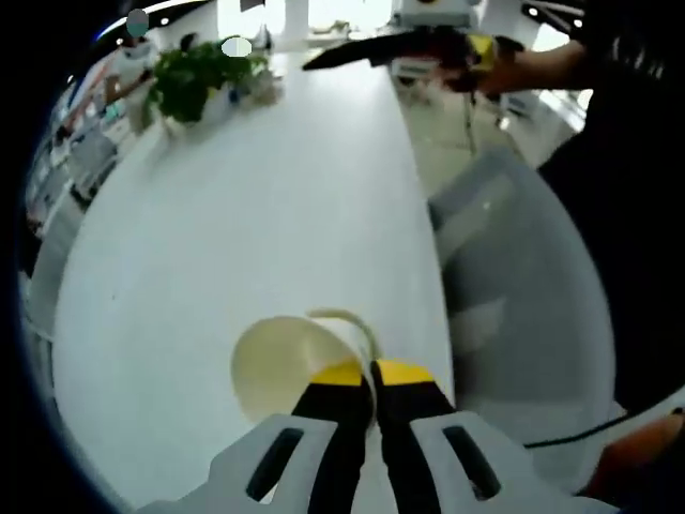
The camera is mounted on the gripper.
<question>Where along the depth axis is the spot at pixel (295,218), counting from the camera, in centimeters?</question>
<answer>33.0cm</answer>
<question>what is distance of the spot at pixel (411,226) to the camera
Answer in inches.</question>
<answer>13.3in</answer>
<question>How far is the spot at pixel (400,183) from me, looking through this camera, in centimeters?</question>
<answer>38.0cm</answer>
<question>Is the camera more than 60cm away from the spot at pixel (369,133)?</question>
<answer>no</answer>
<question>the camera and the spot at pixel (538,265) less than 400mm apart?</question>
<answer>yes</answer>
